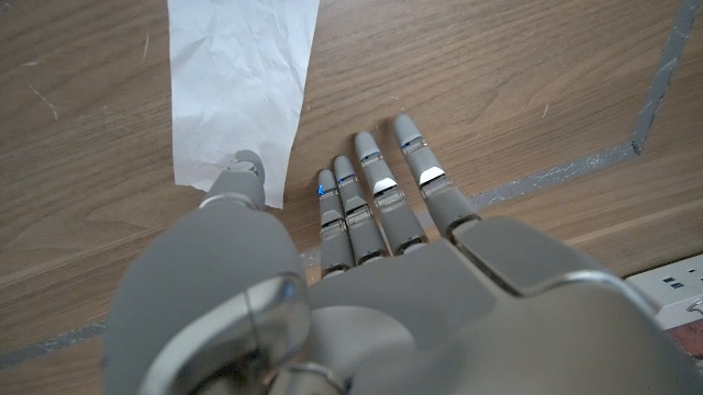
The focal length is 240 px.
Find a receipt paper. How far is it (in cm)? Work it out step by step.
Pixel: (237, 89)
Edges: (171, 104), (302, 104)
Size in pixels = 302 - 171 = 131 px
Actual size ≈ 8.1 cm
Depth = focal length × actual size / size in pixels = 240 × 8.1 / 131 = 14.8 cm
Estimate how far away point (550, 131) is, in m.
0.205
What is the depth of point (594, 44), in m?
0.176
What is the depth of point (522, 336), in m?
0.050
